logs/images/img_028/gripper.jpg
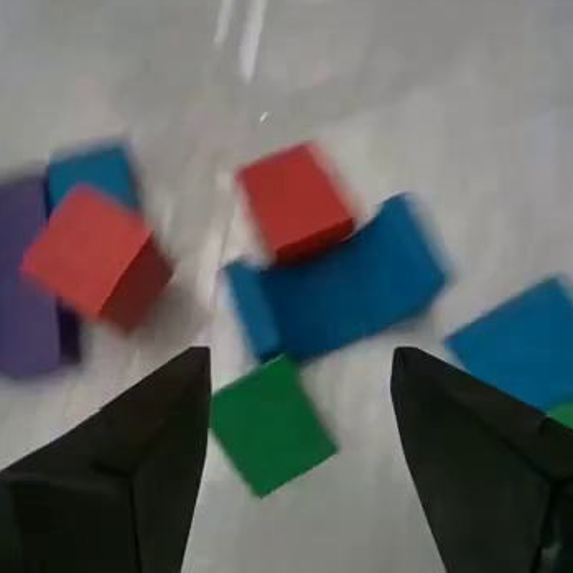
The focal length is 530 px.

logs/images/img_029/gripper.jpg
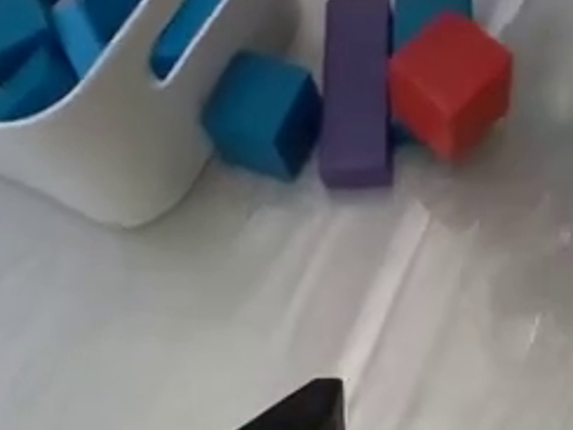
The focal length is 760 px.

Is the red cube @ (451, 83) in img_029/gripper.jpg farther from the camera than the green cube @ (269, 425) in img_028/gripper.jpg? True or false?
True.
